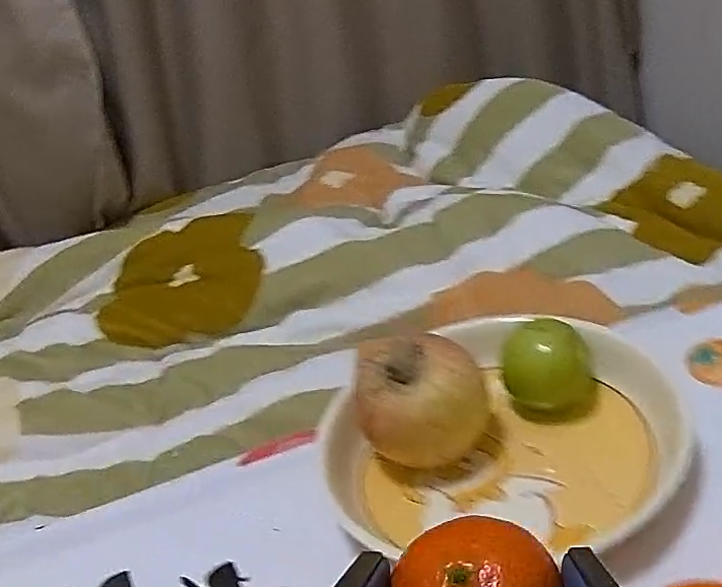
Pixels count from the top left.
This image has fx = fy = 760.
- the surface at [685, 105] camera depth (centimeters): 137
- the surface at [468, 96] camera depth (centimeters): 125
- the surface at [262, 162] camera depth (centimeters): 147
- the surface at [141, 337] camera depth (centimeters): 99
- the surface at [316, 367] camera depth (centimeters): 84
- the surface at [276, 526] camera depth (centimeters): 41
